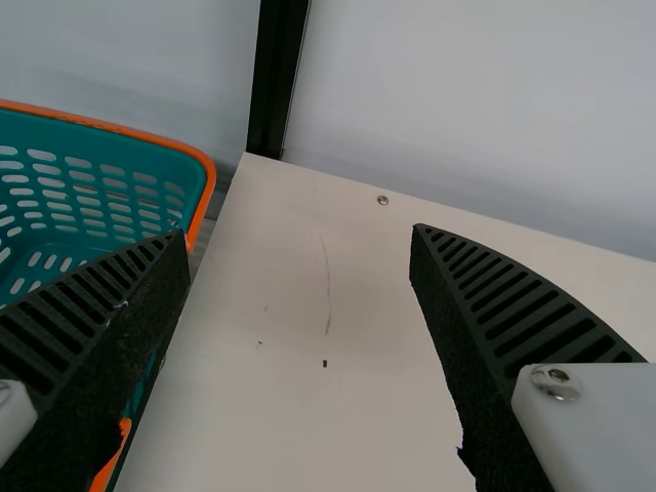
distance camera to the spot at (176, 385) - 30.5 centimetres
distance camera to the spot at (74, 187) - 43.4 centimetres
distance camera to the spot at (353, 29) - 39.2 centimetres
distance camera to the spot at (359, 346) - 35.8 centimetres
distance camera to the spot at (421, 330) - 38.1 centimetres
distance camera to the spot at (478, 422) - 8.5 centimetres
